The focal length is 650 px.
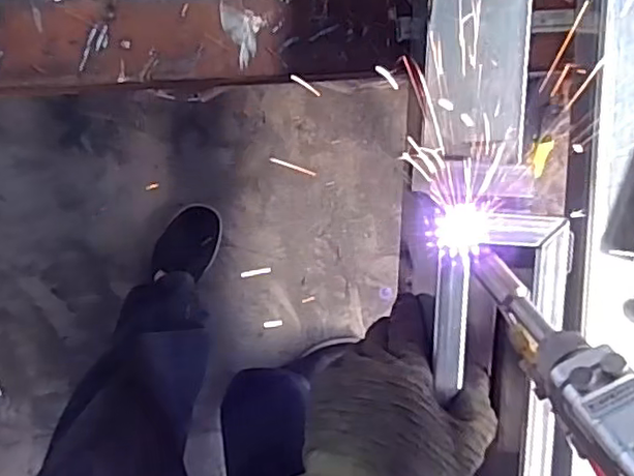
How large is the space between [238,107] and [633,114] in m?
0.821

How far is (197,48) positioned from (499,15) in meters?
0.265

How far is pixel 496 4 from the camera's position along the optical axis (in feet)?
1.568

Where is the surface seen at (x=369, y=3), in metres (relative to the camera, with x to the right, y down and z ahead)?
(0.048, -0.213, 0.569)

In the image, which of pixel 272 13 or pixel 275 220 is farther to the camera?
pixel 275 220

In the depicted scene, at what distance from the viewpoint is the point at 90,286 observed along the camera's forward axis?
4.164ft

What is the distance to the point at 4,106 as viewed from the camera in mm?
1211

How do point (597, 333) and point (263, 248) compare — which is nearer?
point (597, 333)

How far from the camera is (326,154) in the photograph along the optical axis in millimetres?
1223

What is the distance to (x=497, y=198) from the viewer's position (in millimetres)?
399

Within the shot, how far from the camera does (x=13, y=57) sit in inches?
22.35

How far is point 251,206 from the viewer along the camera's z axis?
124.7 centimetres

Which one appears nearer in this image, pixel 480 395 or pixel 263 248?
pixel 480 395

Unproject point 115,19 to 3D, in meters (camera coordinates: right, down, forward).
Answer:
(-0.181, -0.196, 0.563)

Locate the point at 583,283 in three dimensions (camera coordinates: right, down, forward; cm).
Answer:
(22.4, 3.6, 54.8)

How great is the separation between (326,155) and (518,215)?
33.03 inches

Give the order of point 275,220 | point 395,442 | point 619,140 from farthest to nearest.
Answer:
point 275,220
point 619,140
point 395,442

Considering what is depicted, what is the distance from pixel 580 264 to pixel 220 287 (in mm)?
819

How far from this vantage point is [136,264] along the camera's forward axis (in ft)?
4.149

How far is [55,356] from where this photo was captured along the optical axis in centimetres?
128.0

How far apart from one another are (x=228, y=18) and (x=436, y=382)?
360mm

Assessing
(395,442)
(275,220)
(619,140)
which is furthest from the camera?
(275,220)

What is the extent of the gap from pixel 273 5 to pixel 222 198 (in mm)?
699
